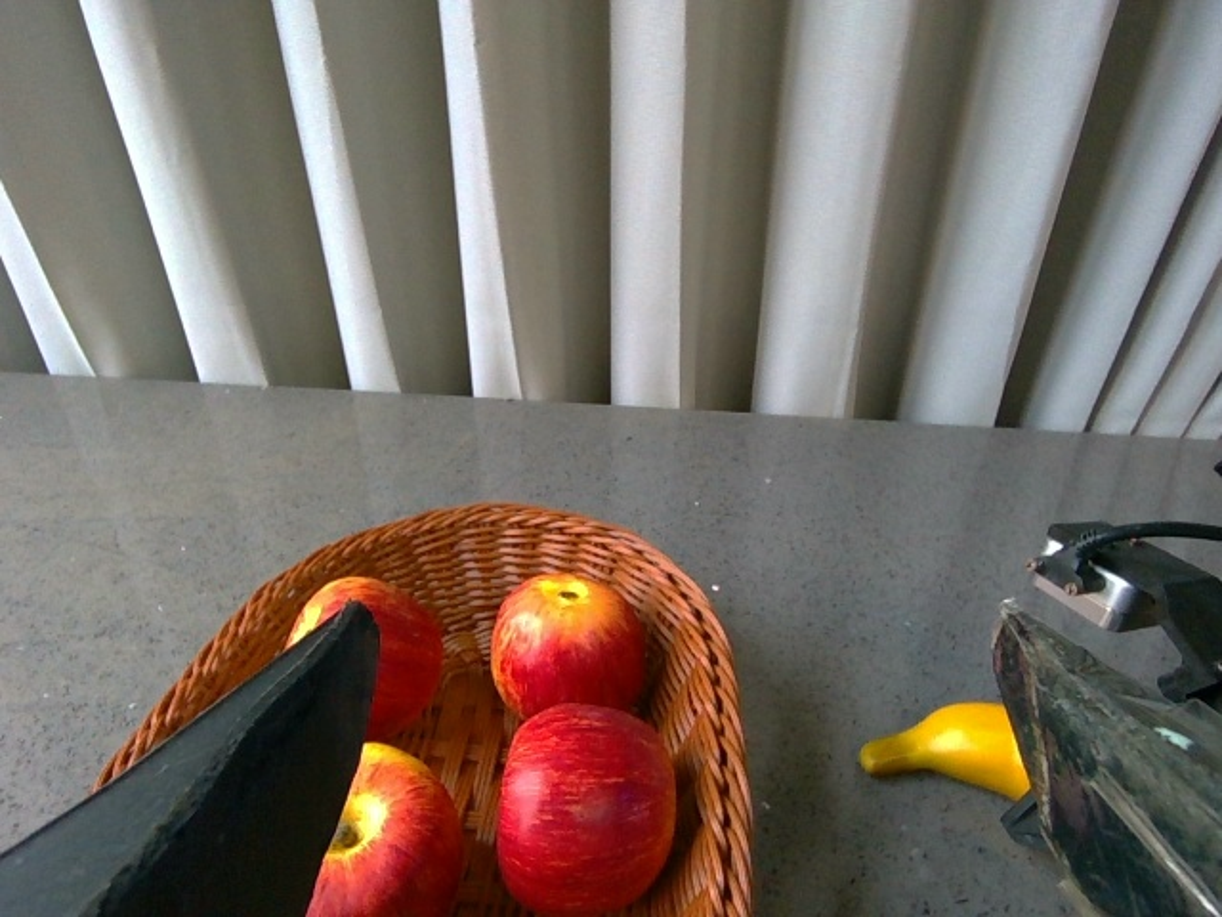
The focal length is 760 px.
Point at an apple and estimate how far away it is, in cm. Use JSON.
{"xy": [587, 784], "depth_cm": 25.6}
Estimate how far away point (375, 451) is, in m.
0.639
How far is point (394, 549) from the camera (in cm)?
41.6
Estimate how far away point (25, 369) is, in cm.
78.9
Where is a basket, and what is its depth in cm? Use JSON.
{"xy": [461, 554], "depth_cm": 43.1}
